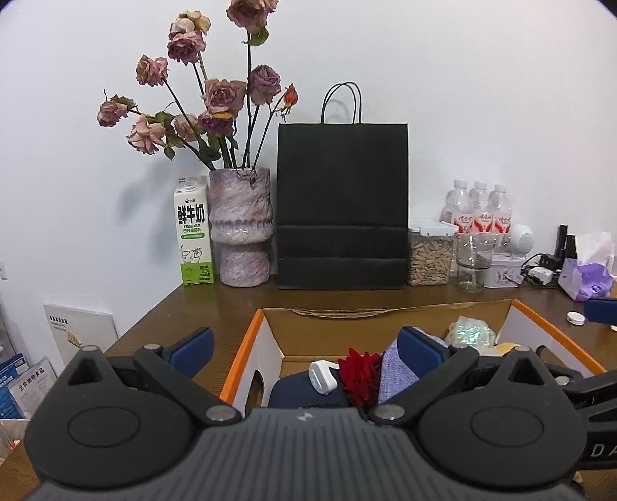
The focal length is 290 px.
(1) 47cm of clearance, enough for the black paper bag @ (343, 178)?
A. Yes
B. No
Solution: A
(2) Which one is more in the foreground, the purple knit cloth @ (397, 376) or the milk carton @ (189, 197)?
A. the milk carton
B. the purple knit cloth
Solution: B
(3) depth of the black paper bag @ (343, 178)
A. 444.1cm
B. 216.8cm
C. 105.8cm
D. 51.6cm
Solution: D
